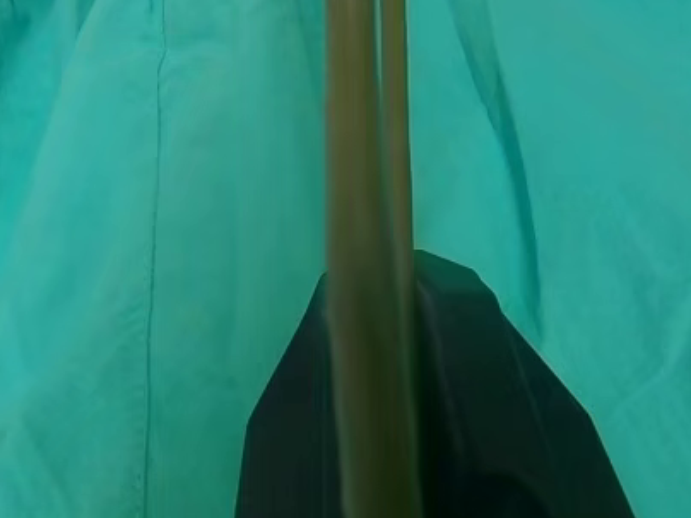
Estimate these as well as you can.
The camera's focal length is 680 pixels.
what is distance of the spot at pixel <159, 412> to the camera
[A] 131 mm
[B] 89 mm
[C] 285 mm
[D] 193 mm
A
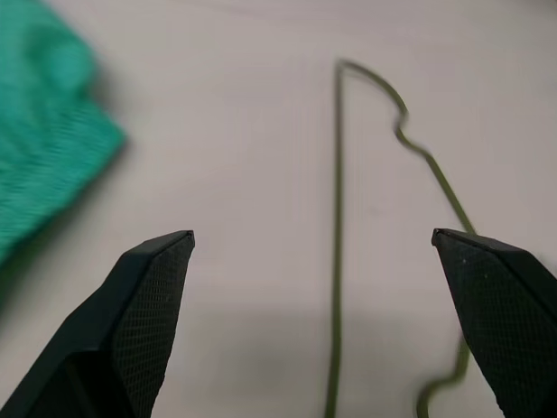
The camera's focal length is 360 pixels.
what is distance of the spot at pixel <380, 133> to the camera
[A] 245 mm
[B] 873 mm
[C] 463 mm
A
